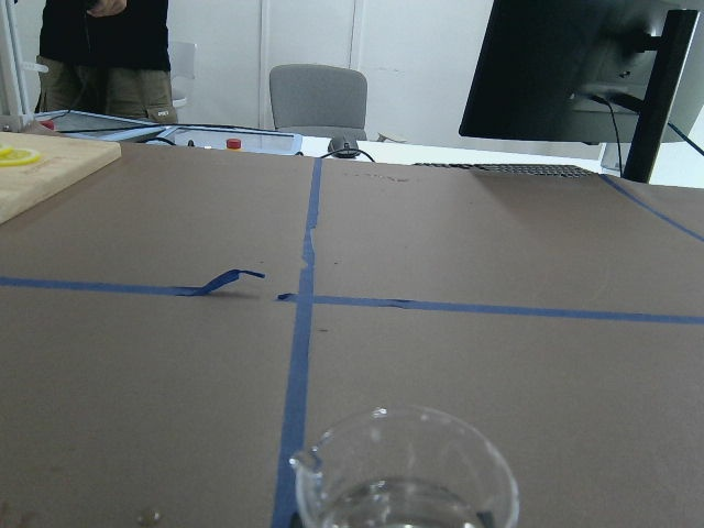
Does the surface at (638, 143) lie beyond 1 meter of the camera?
Options: Yes | No
No
dist the surface at (638, 143) to the surface at (327, 39)?
Options: 1.14 meters | 1.91 meters
1.91 meters
For this image, is the camera closer to the surface at (106, 167) or not, when compared with the surface at (361, 30)?
Options: No | Yes
Yes
Distance of the surface at (327, 39) from camera < 1 meter?
Options: No | Yes
No
Report the point-to-point distance between the surface at (361, 30) and the surface at (106, 167).
Options: 2.08 meters | 3.67 meters
2.08 meters
